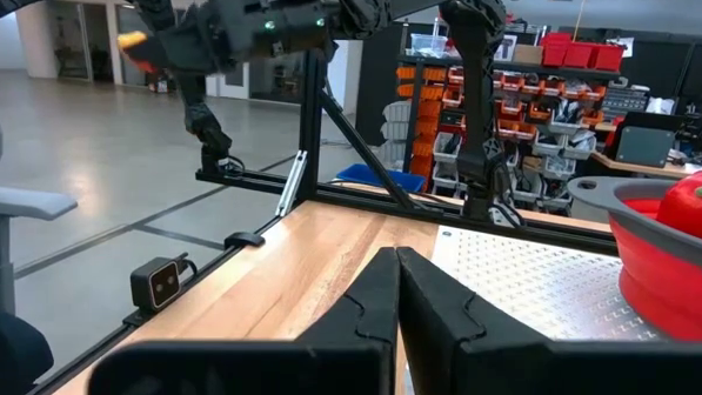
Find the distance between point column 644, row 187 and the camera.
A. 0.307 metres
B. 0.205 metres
A
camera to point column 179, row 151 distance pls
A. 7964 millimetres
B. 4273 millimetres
B
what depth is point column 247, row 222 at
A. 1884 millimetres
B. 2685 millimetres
B
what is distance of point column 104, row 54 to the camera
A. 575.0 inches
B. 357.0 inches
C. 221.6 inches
C
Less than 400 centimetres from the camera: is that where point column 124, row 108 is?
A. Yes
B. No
B
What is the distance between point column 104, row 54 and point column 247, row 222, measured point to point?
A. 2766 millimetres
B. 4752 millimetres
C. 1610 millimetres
B
